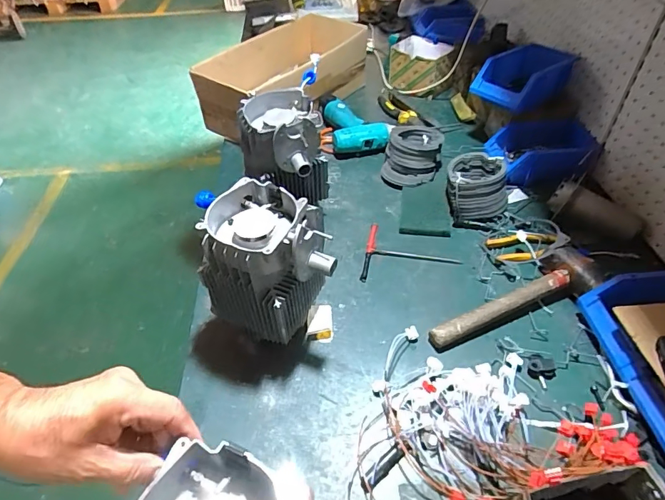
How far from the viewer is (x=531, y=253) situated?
72.5 centimetres

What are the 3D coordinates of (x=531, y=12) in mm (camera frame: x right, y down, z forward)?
(452, -538, 1016)

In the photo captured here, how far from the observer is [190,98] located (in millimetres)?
2616

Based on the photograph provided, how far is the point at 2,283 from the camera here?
178.9 cm

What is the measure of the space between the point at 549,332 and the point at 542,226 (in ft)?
0.694

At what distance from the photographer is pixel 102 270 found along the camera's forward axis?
1.792 meters

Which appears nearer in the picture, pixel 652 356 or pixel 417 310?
pixel 652 356

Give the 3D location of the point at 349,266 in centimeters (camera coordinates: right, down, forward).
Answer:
(2.8, 2.8, 75.2)

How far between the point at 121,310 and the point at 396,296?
131.9cm

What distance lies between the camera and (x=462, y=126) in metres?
1.037

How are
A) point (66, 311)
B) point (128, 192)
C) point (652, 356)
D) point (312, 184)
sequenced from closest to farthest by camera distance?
point (652, 356) → point (312, 184) → point (66, 311) → point (128, 192)

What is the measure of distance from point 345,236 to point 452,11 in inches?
37.49

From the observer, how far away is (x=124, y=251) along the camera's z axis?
5.985ft

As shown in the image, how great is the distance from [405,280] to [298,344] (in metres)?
0.203

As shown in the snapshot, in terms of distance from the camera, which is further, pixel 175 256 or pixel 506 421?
pixel 175 256

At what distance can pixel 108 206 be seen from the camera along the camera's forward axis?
1.943 metres

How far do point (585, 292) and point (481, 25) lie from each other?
2.778 feet

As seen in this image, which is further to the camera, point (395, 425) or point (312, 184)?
point (312, 184)

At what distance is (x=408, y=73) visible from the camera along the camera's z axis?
3.716 ft

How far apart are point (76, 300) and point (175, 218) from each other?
48.6 cm

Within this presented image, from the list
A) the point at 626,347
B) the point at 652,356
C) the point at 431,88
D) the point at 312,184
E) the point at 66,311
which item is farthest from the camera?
the point at 66,311

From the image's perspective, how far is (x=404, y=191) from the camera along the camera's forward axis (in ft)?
2.847

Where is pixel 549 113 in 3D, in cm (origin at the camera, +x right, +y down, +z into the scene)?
(43.2, -27.0, 89.1)
